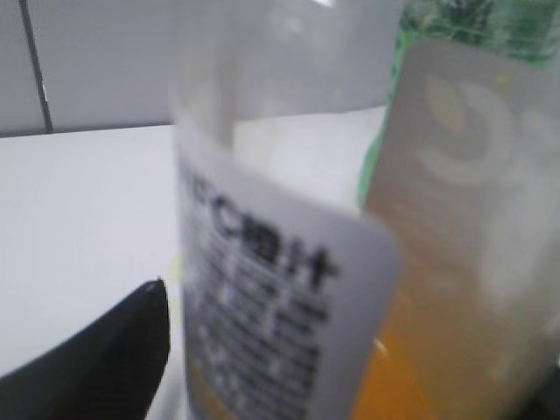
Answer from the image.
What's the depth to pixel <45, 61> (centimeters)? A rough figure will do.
Its depth is about 25 cm.

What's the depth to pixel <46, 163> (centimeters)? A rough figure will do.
Its depth is about 24 cm.

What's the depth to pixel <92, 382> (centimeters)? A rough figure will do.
Its depth is about 8 cm.

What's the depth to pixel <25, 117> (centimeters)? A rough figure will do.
Its depth is about 27 cm.

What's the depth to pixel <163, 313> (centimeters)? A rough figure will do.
Its depth is about 11 cm.

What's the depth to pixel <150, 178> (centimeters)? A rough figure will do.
Its depth is about 25 cm.

